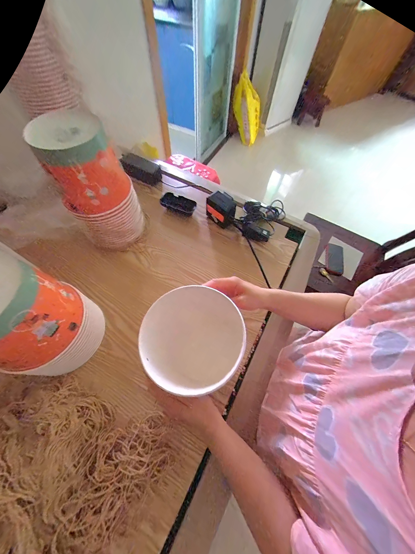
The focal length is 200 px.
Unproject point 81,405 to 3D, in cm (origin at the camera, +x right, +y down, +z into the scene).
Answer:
(-22.5, 22.9, 35.9)

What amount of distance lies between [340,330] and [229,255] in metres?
0.306

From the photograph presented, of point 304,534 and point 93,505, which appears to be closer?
point 304,534

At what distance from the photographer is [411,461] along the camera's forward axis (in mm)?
177

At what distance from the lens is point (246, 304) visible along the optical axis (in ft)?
1.227

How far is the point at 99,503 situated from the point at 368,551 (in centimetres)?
33.1

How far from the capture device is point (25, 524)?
0.261m

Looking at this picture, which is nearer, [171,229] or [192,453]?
[192,453]

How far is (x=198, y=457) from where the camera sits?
344 millimetres

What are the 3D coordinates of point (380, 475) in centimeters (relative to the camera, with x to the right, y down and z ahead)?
(16.5, 18.8, 19.0)

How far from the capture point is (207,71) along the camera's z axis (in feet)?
5.176

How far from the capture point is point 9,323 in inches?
9.78

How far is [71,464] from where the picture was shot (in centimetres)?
30.8

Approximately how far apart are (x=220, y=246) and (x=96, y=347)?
383mm

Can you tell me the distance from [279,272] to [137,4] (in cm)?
123.1

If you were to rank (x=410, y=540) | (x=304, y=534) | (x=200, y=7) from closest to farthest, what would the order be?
1. (x=410, y=540)
2. (x=304, y=534)
3. (x=200, y=7)

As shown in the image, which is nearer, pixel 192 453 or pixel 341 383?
pixel 341 383

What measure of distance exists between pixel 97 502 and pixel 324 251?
1076 mm

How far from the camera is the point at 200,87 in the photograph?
5.507ft

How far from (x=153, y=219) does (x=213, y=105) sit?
193.3 centimetres

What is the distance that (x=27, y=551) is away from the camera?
253 millimetres

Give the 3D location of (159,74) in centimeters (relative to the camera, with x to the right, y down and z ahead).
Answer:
(-24.7, -103.8, 102.8)

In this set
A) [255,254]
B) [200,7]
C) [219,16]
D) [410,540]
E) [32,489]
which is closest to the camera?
[410,540]
